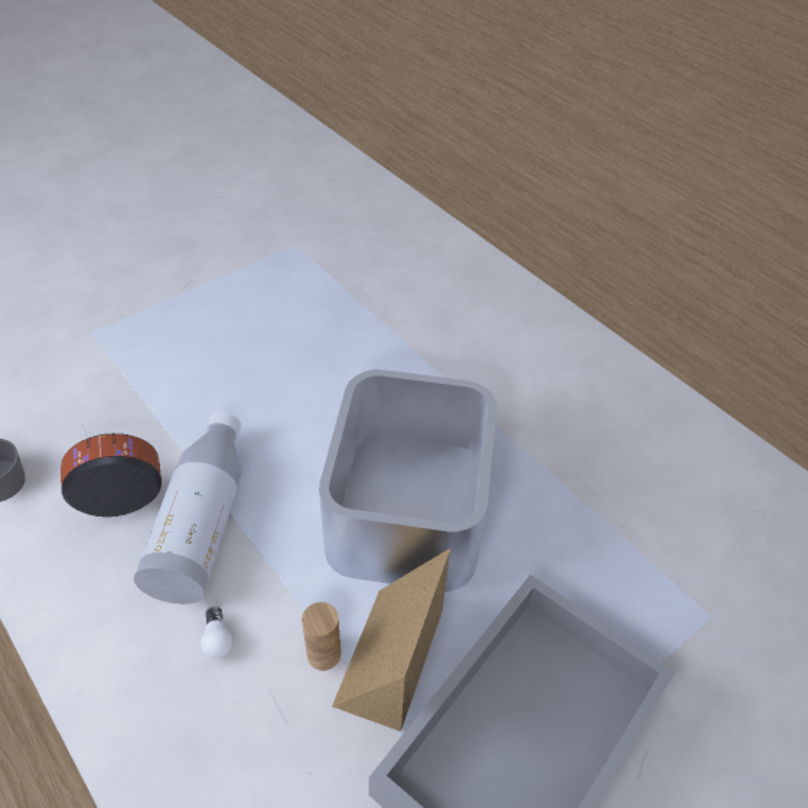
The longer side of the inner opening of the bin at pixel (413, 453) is 15.1 cm.
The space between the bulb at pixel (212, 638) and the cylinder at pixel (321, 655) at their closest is 6.1 cm.
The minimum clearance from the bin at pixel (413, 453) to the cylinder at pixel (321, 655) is 6.0 cm.
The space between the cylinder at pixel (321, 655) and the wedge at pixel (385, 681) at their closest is 0.9 cm.
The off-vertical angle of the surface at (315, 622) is 90°.
